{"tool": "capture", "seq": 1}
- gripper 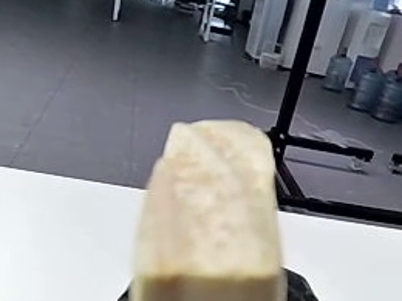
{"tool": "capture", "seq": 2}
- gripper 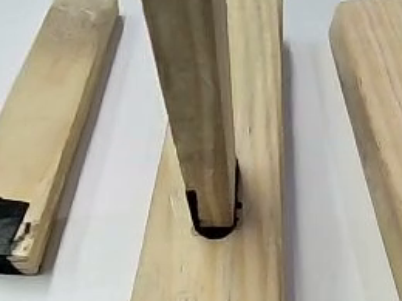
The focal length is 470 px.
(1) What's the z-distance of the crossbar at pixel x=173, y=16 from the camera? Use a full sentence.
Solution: The camera depth at the crossbar at pixel x=173, y=16 is 0.060 m.
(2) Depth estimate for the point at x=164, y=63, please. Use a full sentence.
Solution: In this image, the depth of the point at x=164, y=63 is roughly 0.066 m.
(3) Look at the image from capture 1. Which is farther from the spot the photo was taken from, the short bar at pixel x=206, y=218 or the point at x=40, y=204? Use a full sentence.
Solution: Comparing the short bar at pixel x=206, y=218 with the point at x=40, y=204, the object at greater depth is the point at x=40, y=204.
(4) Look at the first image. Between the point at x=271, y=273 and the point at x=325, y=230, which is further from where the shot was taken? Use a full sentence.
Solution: When the point at x=325, y=230 and the point at x=271, y=273 are compared by camera distance, the farther is the point at x=325, y=230.
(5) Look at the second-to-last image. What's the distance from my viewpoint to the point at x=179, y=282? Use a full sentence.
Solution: The range from the camera to the point at x=179, y=282 is 0.049 m.
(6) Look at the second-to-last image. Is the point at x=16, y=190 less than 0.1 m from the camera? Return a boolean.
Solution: false
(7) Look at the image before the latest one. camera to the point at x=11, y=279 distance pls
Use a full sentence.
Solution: Measured from the camera, the point at x=11, y=279 is 0.245 m away.
